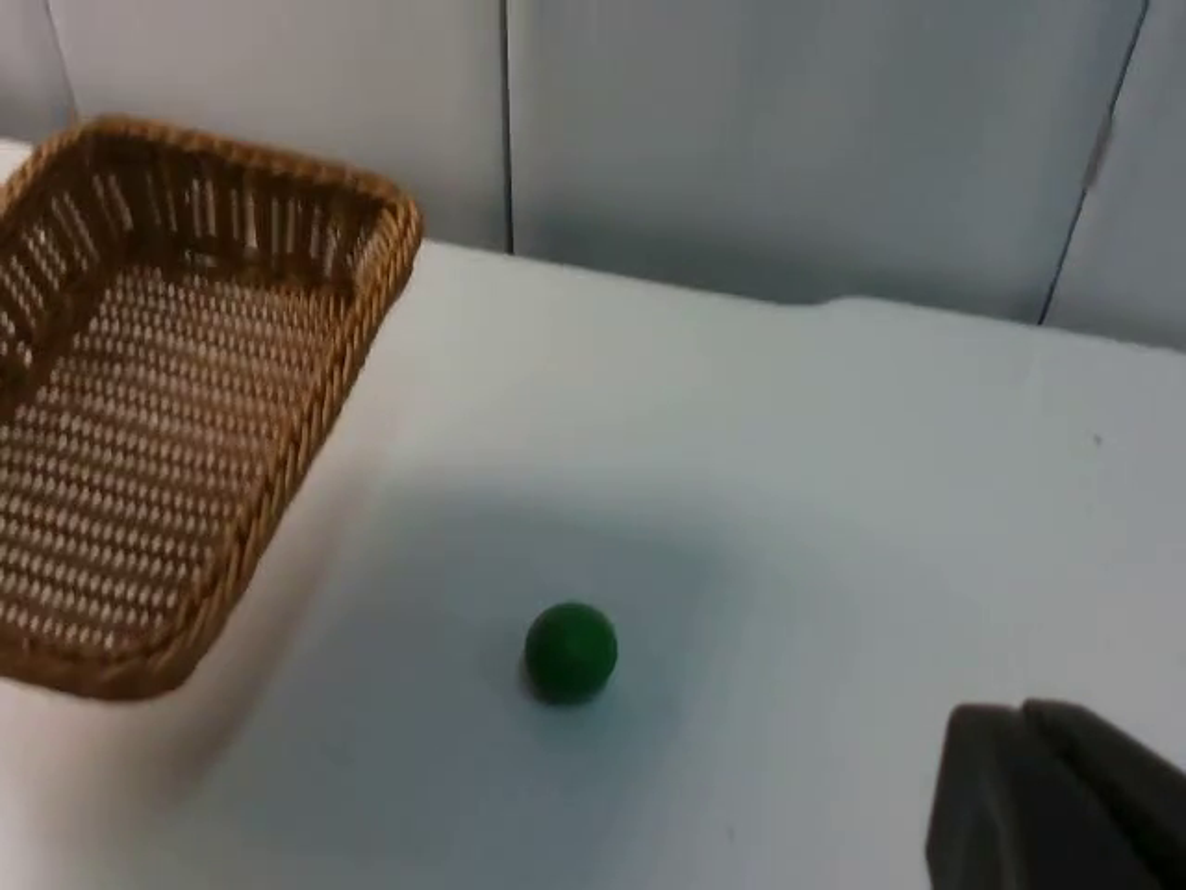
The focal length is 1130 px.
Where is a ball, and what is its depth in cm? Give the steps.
Pixel: (571, 649)
Edge pixels: (570, 601), (570, 705)
Span in pixels = 705 - 601 = 104 px
Actual span ≈ 4.9 cm
Distance from the camera = focal length * actual span / span in pixels = 1130 * 4.9 / 104 = 53.2 cm
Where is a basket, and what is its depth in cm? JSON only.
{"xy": [206, 371], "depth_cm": 59.5}
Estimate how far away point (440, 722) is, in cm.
52.5
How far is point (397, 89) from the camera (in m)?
0.863
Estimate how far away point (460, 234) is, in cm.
92.9
